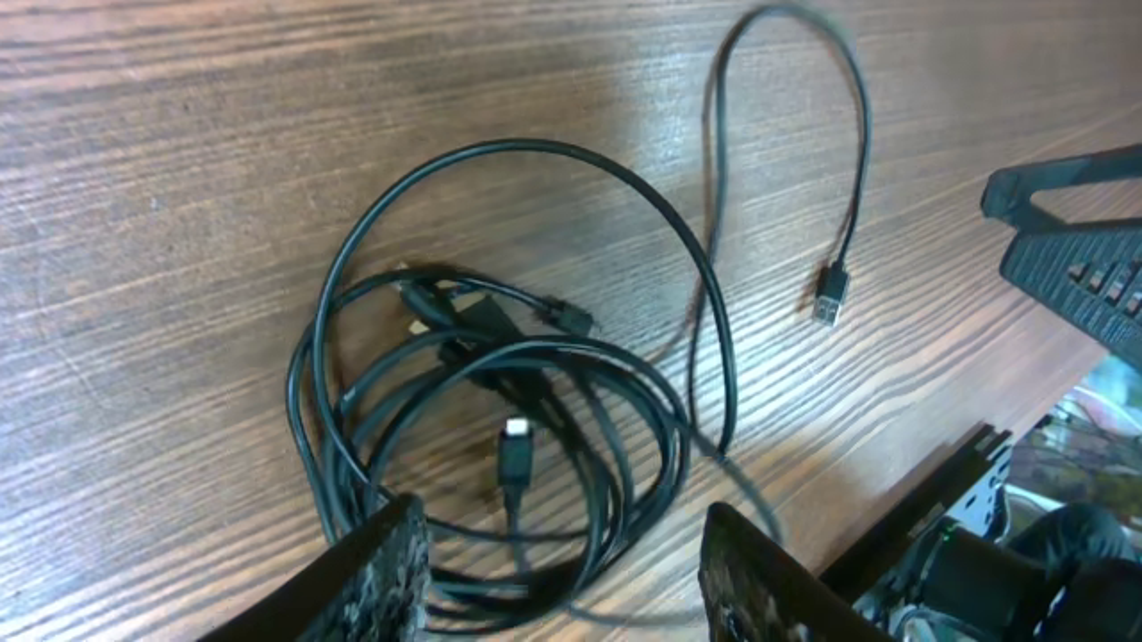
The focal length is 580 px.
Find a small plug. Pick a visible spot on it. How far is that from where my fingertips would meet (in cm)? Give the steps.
Where the fingertips would meet: at (566, 527), depth ≈ 9.5 cm
Small plug: at (834, 277), depth ≈ 30.9 cm
Ahead = object depth - fingertip depth = 30.9 - 9.5 = 21.4 cm
Right of the fingertips ≈ 14.1 cm
Down from the fingertips ≈ -5.8 cm
Distance = √(ahead² + right² + down²) = √(21.4² + 14.1² + (-5.8)²) = 26.3 cm
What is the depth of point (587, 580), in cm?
25.5
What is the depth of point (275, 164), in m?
0.156
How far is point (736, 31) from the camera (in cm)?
23.6
